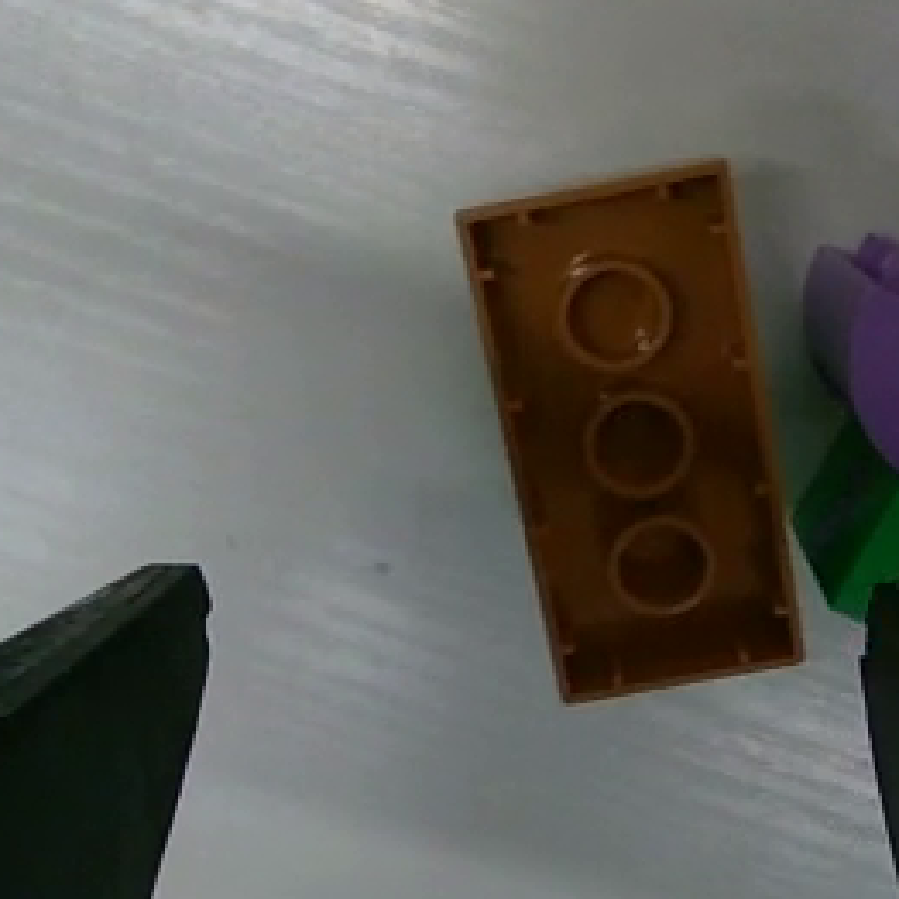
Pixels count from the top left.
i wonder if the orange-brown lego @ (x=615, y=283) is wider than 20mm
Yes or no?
yes
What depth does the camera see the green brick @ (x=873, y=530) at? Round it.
17cm
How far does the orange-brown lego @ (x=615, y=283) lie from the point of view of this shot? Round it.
16cm
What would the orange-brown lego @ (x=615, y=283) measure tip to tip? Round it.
6cm
